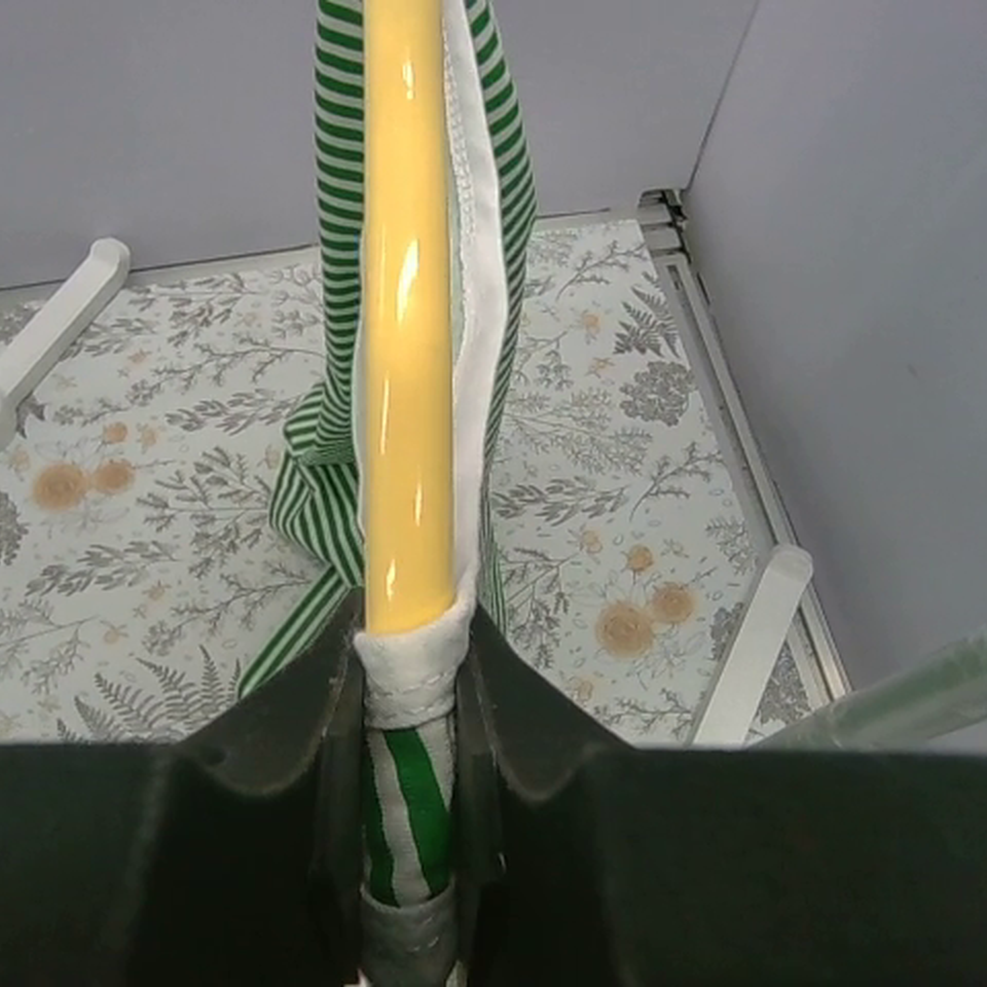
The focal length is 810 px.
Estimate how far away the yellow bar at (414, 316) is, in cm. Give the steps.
Real size ~ 1.1 cm
Edge pixels: (365, 316), (449, 316)
Apparent size = 449 - 365 = 84 px
Distance = focal length * real size / apparent size = 810 * 1.1 / 84 = 10.6 cm
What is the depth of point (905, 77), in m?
0.448
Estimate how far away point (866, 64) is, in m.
0.477
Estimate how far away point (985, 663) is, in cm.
20.7
